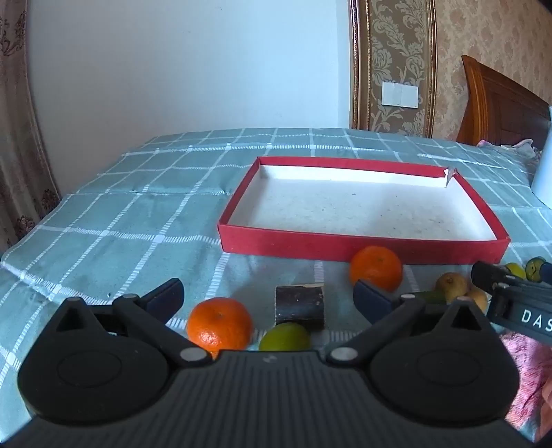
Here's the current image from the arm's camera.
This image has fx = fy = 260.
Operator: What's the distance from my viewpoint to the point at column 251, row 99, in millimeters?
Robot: 832 mm.
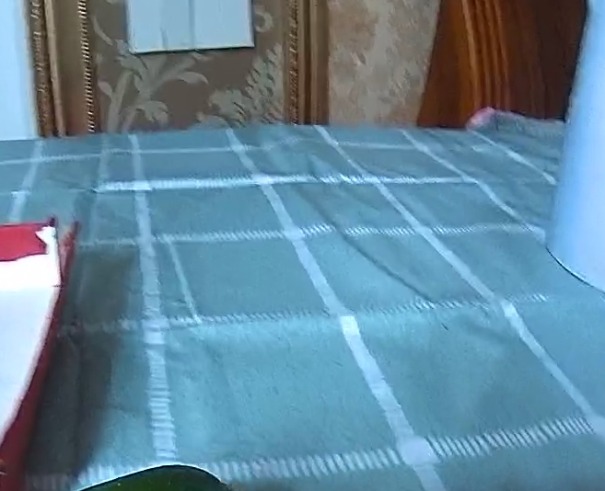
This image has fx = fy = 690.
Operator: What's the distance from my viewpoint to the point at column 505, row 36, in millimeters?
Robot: 1068 mm.
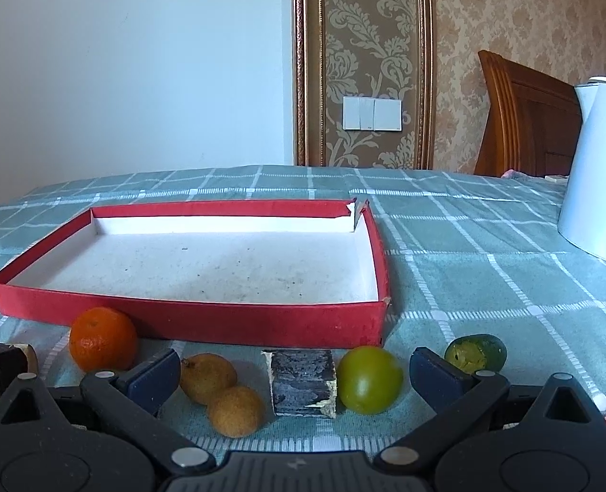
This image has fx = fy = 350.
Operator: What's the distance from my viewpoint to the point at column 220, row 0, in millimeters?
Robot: 755 mm.
